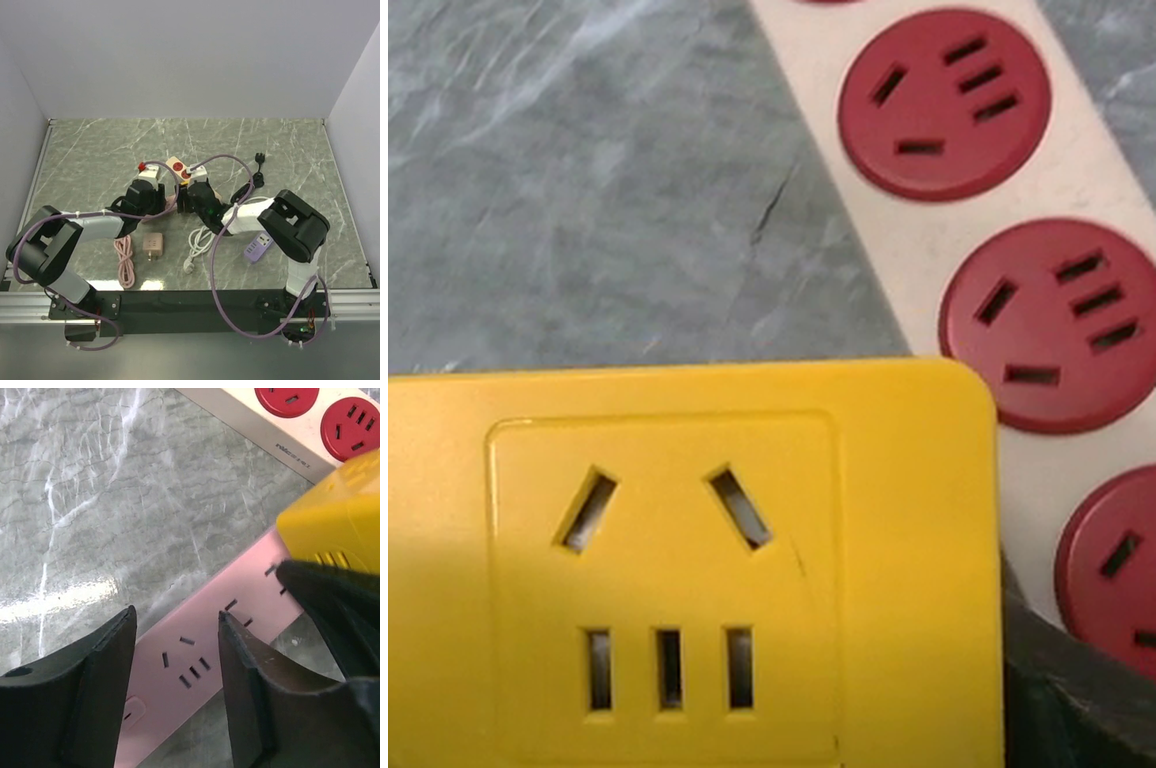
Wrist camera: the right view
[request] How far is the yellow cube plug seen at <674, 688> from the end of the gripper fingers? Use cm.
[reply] 6.7
